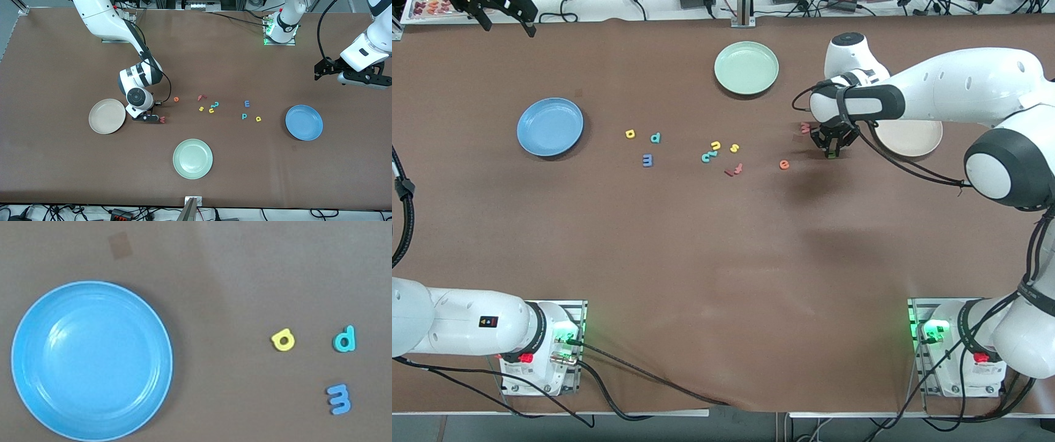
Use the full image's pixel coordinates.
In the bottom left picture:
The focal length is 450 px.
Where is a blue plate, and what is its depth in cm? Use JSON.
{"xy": [92, 360], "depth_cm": 56.5}
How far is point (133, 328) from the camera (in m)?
0.56
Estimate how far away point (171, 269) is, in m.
0.56
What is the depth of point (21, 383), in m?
0.55
